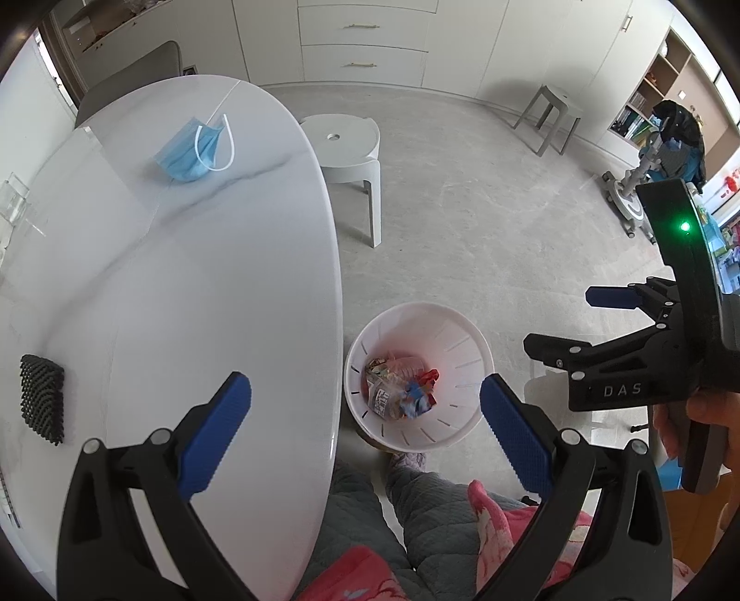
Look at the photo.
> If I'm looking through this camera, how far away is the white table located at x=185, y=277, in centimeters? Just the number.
24
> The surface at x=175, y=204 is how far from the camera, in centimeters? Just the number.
27
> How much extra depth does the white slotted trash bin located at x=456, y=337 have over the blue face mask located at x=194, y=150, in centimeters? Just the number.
28
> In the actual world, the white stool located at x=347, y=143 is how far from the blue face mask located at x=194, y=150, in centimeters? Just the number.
59
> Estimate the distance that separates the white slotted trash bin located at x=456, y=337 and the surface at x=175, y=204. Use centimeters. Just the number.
49
